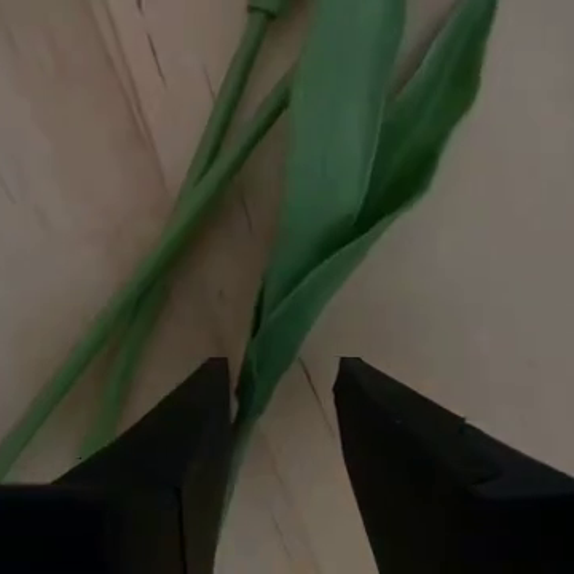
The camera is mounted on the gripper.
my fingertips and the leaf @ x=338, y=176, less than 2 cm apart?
No.

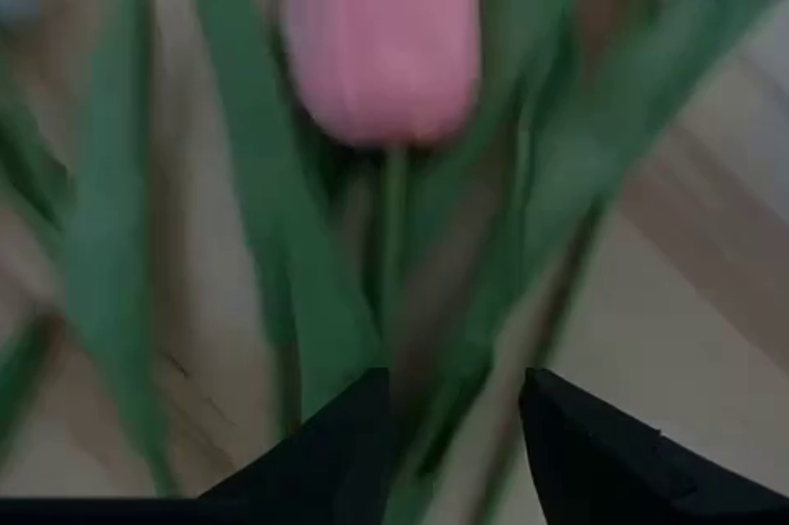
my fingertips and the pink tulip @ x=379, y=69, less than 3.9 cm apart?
No.

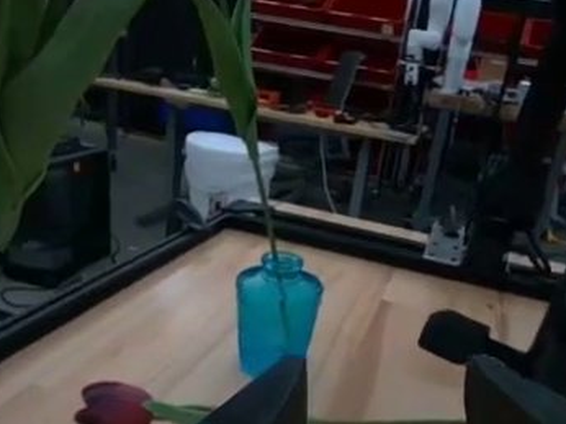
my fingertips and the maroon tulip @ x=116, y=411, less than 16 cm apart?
No.

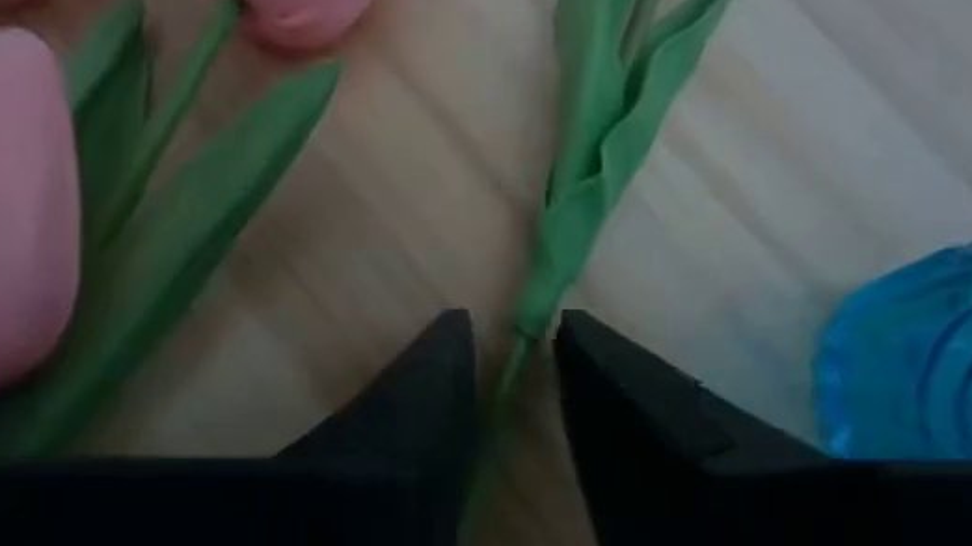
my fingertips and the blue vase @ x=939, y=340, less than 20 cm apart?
Yes.

